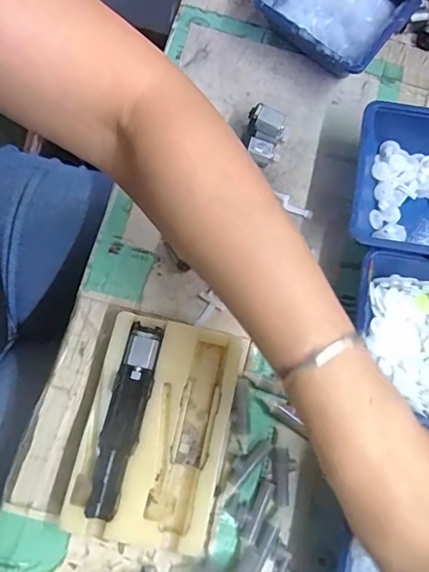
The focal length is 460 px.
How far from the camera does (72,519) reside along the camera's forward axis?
29.3 centimetres

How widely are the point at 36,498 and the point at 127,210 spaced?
0.684 feet

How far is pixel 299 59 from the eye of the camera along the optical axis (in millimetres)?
408

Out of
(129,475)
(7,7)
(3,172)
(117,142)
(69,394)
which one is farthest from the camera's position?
(3,172)

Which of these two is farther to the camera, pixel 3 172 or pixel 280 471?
pixel 3 172

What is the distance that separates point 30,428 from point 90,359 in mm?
59

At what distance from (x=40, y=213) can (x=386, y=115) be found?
11.89 inches

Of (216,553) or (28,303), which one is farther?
(28,303)

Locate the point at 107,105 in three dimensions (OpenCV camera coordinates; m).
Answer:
(-0.050, -0.085, 0.219)

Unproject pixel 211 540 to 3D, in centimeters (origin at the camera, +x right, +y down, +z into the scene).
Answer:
(-0.1, 16.6, 30.7)

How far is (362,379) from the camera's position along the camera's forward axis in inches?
8.31

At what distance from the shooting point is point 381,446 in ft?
0.667

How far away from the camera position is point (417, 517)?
0.661 ft

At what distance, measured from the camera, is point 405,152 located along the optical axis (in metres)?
0.372

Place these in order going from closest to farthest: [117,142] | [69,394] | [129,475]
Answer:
[117,142], [129,475], [69,394]

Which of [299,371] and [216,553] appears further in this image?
[216,553]

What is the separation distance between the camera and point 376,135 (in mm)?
369

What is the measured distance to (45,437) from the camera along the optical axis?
32.4cm

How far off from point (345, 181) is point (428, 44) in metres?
0.171

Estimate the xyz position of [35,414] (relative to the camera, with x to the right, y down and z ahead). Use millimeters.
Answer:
(-121, 87, 327)

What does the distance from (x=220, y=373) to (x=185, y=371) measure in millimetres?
24

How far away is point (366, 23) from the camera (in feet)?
1.258

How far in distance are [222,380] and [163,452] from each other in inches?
2.33
